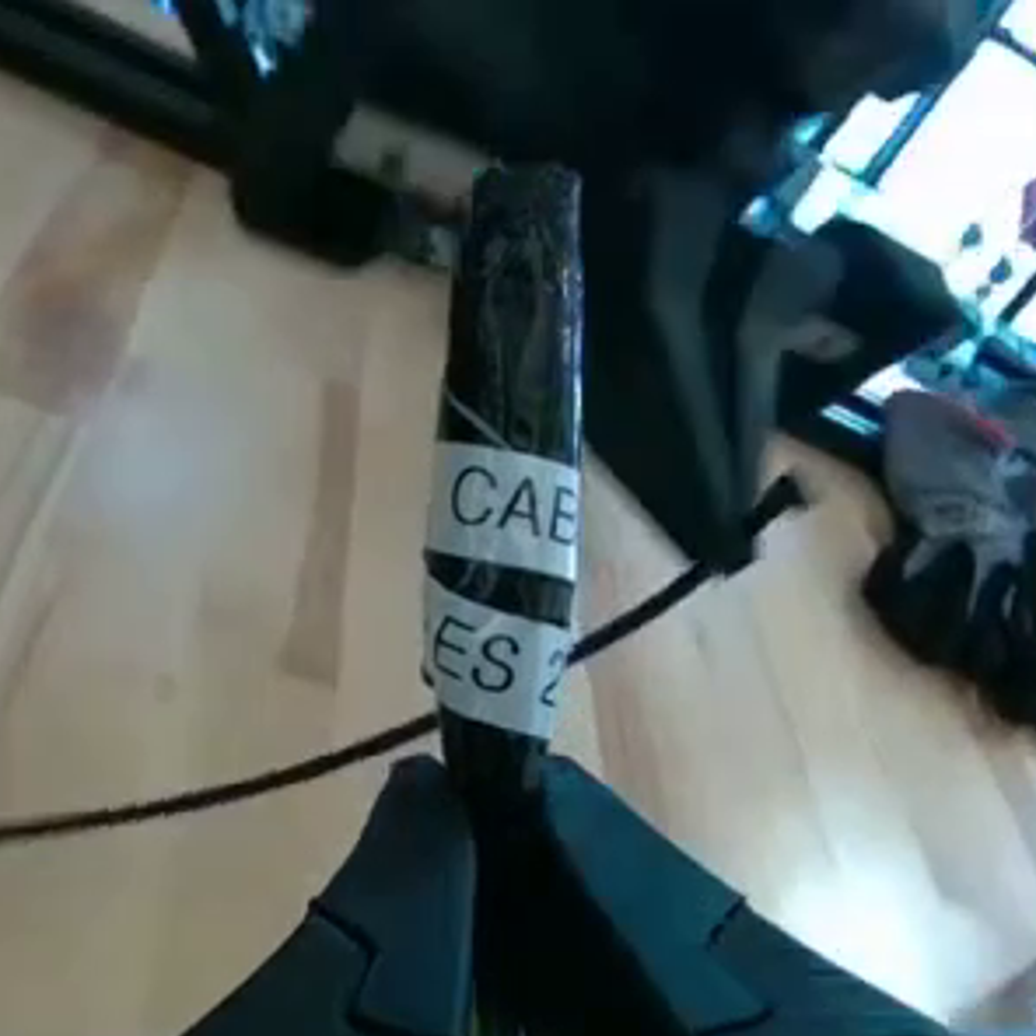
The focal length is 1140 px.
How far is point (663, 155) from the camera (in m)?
0.22
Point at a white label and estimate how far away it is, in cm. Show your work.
Location: (498, 652)
Edges: (424, 640), (559, 689)
Size in the image = √((559 - 424)² + (689 - 640)²) = 144 px
Real size ≈ 1.2 cm
Depth = focal length · real size / size in the image = 1140 · 1.2 / 144 = 9.5 cm
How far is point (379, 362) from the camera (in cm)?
45.3
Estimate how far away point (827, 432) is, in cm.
60.6
